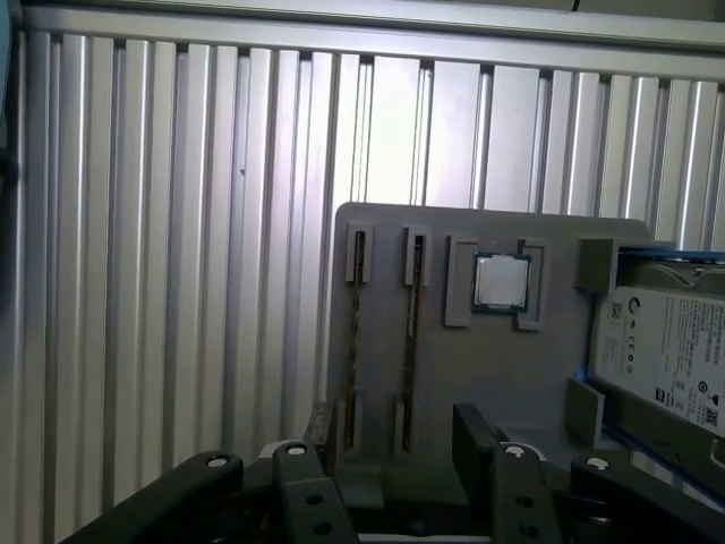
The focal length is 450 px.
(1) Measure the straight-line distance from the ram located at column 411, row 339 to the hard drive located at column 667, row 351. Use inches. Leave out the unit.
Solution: 5
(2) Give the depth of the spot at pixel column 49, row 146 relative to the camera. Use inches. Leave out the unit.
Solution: 11
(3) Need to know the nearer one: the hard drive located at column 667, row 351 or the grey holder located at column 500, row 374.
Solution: hard drive
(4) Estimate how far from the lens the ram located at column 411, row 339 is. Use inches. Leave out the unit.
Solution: 11
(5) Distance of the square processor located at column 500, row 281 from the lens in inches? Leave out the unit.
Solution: 11
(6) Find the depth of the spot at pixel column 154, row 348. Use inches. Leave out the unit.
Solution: 12
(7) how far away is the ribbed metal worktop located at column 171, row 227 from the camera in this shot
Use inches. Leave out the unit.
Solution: 11
